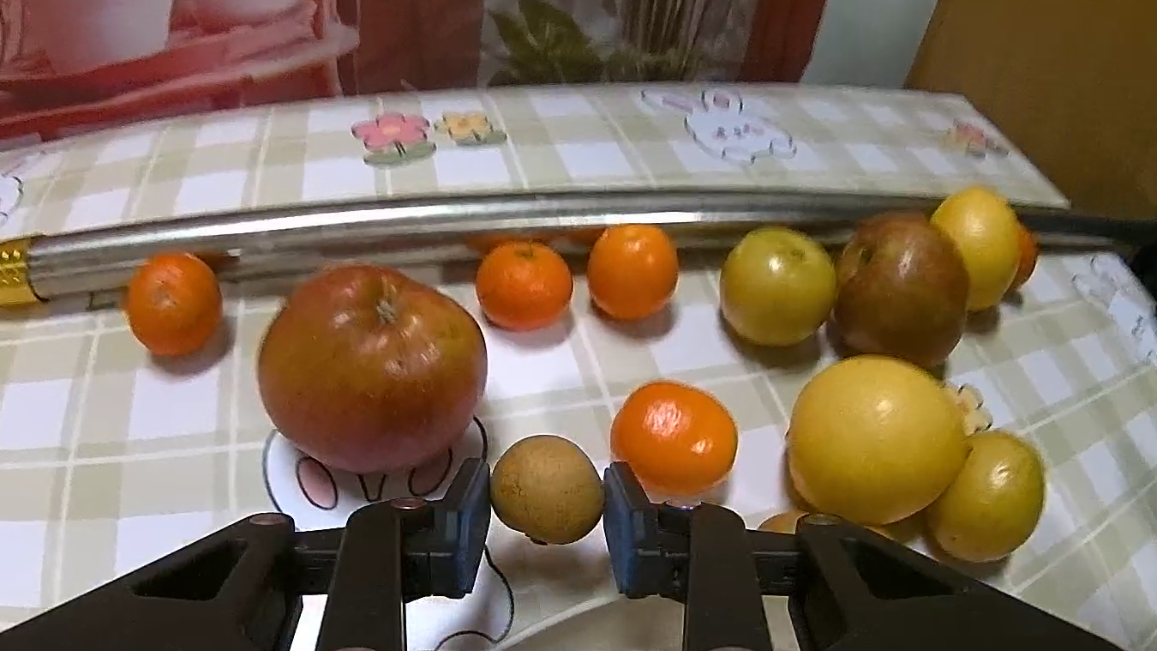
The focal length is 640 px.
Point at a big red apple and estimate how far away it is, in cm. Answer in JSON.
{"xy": [372, 377], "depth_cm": 15.4}
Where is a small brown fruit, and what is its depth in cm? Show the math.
Pixel: (546, 487)
Edge pixels: (506, 450), (589, 533)
Span in the image = sqrt((589 - 506)^2 + (533 - 450)^2) = 117 px
Physical span ≈ 2.5 cm
Depth = focal length * physical span / span in the image = 640 * 2.5 / 117 = 13.7 cm
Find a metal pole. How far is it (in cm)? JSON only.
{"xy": [402, 226], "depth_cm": 22.6}
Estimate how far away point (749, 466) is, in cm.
20.2
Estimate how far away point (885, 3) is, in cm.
84.0
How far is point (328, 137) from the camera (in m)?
0.303
